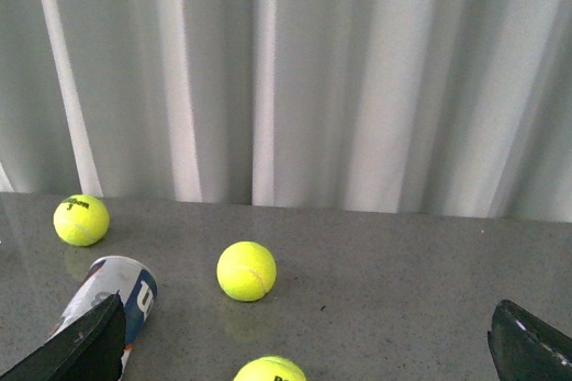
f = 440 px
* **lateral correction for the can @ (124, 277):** left
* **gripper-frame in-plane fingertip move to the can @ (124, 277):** left: 14.8 cm / down: 20.4 cm
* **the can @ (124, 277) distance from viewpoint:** 43.3 cm
